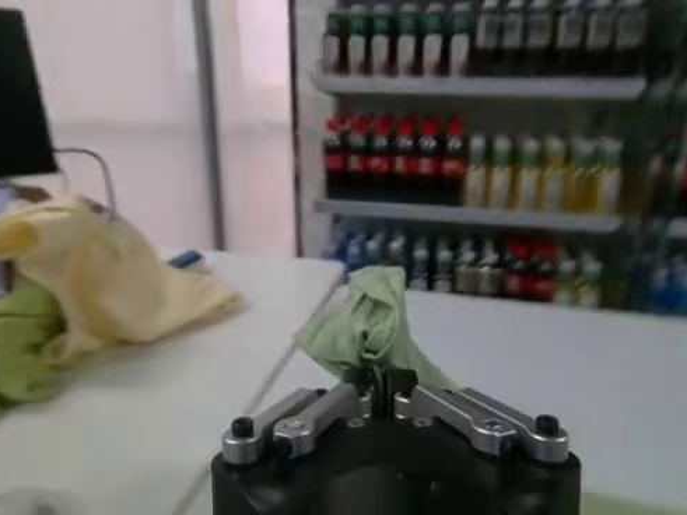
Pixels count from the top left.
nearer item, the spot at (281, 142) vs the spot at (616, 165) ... the spot at (616, 165)
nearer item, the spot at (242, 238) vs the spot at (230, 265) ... the spot at (230, 265)
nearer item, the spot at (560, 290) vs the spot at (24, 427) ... the spot at (24, 427)
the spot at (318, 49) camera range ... 1.3 metres
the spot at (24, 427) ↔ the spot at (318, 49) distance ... 1.2 metres
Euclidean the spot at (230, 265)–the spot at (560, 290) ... 0.9 metres
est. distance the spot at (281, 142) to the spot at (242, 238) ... 0.5 metres
